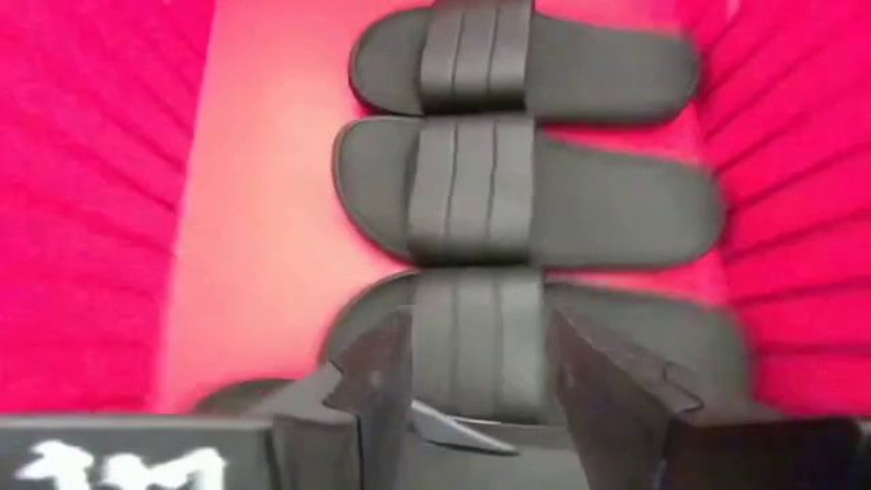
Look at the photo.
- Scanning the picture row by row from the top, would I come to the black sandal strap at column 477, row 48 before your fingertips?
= yes
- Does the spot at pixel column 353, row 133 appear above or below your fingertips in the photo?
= above
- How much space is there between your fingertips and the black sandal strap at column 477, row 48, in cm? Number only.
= 23.4
